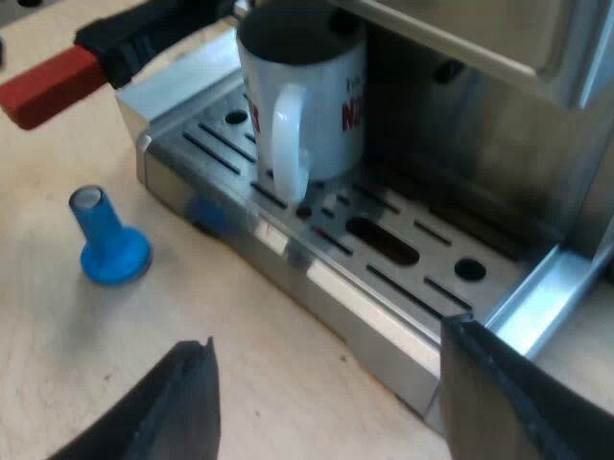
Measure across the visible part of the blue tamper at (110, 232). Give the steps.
True span ≈ 7.2 cm
Edges: (102, 188), (121, 283)
Apparent span = √((121 - 102)² + (283 - 188)²) = 97 px
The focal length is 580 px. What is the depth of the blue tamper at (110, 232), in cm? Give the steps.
Distance = focal length · true span / apparent span = 580 · 7.2 / 97 = 43.1 cm
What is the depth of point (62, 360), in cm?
39.8
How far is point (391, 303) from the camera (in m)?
0.35
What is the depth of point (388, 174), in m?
0.41
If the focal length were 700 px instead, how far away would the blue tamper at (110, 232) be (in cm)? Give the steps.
Distance = focal length · true span / apparent span = 700 · 7.2 / 97 = 52.0 cm
